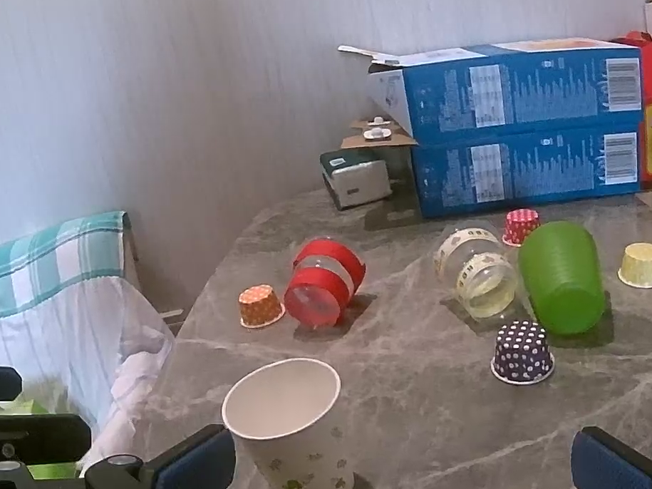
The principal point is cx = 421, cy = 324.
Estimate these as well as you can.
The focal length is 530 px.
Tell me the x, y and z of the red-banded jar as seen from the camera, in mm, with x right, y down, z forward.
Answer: -70, -30, 492
